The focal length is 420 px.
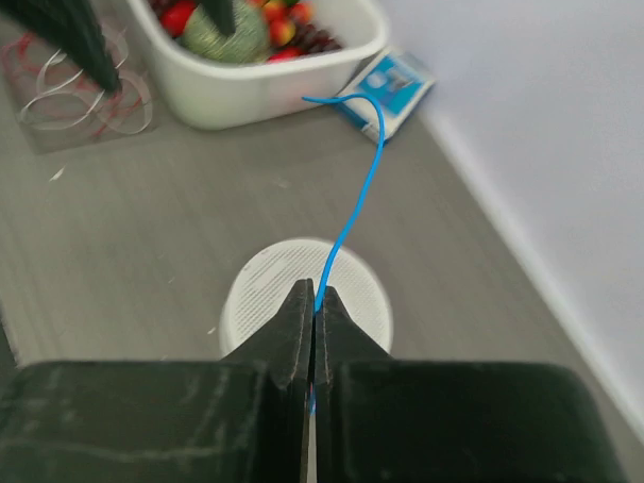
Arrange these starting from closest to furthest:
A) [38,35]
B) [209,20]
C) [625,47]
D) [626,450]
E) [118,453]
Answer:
[118,453]
[38,35]
[209,20]
[625,47]
[626,450]

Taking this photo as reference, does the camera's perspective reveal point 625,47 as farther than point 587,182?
No

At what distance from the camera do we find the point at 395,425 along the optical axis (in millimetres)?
32

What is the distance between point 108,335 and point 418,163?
1.768 feet

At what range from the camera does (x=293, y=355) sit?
0.08 metres

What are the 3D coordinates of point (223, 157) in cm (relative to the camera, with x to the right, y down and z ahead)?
(-14.3, -12.2, 60.7)

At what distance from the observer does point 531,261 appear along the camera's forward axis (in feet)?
2.34

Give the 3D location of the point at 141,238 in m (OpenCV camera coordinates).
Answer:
(-0.227, -0.003, 0.523)

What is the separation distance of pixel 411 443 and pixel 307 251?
0.48m

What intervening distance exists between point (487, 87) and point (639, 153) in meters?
0.25

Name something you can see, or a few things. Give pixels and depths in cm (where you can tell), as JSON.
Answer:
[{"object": "blue cable", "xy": [358, 204]}, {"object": "spool", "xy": [260, 290], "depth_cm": 47.5}]

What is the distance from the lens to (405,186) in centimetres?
69.3

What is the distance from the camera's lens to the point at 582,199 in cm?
62.4

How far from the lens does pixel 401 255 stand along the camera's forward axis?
63.4 cm

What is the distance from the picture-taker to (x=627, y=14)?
1.650 ft

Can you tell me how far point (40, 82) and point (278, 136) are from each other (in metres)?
0.33

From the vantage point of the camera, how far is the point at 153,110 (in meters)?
0.60

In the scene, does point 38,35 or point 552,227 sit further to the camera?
point 552,227
